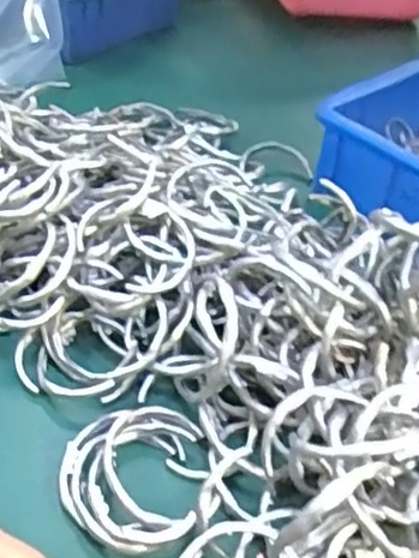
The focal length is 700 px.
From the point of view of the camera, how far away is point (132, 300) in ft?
1.212

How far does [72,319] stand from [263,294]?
0.111 metres

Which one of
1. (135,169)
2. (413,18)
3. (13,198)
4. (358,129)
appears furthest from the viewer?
(413,18)

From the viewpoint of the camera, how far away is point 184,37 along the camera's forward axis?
2.478 feet

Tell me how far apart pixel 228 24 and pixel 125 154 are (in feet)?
1.351

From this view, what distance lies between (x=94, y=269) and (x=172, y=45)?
0.420 metres

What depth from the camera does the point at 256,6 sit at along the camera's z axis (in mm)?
810

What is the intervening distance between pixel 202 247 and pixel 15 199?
10.7 centimetres

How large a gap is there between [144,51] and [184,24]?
78 mm

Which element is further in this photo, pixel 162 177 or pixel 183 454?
pixel 162 177

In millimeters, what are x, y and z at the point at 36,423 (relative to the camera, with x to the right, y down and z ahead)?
(-90, 75, 359)

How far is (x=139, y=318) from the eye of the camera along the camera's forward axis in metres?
0.394

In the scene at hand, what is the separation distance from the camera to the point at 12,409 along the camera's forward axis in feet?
1.207

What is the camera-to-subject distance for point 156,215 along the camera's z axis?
0.391 meters

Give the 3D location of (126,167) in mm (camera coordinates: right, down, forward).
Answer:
(-51, -68, 423)

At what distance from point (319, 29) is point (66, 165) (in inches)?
17.54

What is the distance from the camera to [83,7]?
663 millimetres

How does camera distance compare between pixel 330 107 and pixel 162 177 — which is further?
pixel 330 107

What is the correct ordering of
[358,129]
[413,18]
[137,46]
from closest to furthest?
[358,129]
[137,46]
[413,18]

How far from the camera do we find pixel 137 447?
1.154ft

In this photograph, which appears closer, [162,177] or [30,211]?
[30,211]

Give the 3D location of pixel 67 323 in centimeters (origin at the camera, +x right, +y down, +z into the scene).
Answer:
(-8.2, 2.6, 40.2)

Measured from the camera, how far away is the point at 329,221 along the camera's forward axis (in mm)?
436
